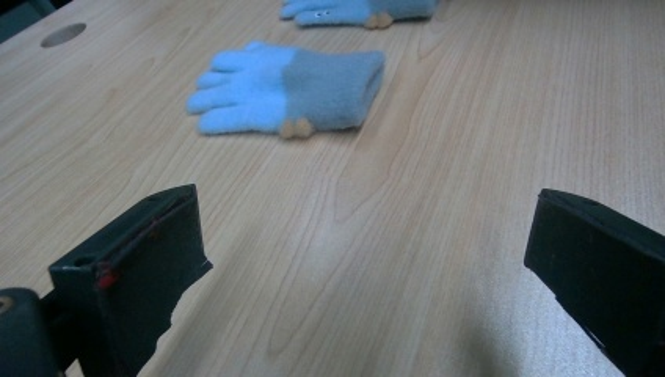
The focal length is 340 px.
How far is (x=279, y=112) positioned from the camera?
0.193 m

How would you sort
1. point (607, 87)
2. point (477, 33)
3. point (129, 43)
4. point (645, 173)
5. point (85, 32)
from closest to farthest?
point (645, 173), point (607, 87), point (477, 33), point (129, 43), point (85, 32)

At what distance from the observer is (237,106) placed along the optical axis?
20.8cm

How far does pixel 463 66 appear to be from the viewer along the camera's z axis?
0.204 meters

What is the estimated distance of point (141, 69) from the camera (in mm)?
280

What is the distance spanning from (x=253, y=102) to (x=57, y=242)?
0.419 ft

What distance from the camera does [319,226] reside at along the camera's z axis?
15.2cm

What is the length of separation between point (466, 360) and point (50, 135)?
0.968 ft

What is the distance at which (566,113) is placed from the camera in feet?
0.548

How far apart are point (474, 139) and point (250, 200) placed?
0.377 feet

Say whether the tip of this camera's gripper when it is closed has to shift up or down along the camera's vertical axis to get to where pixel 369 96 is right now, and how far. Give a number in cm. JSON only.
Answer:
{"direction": "up", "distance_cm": 5.9}

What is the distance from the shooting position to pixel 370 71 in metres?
0.191

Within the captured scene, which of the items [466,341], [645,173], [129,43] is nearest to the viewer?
[466,341]

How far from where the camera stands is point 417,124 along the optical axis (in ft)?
0.593

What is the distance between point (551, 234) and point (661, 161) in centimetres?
10.7

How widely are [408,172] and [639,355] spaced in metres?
0.109

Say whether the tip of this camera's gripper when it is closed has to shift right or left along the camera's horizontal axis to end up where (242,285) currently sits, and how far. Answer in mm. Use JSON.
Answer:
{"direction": "left", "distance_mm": 47}

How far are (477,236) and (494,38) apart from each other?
0.487 ft

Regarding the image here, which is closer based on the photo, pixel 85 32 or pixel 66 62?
pixel 66 62

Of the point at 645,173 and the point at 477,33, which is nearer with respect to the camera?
the point at 645,173

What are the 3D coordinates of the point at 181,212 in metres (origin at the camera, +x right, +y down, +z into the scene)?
(-0.036, 0.006, 0.081)

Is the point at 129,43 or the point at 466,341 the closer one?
the point at 466,341

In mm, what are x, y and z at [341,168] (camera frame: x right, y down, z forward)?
(4, -10, 171)

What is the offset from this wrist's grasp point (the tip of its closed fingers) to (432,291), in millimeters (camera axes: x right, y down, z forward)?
(27, 30, 12)

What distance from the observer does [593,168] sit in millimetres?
145

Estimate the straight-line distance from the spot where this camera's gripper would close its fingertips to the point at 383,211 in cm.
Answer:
4.0

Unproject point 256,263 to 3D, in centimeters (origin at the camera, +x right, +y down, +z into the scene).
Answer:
(-3.3, 3.2, 14.6)
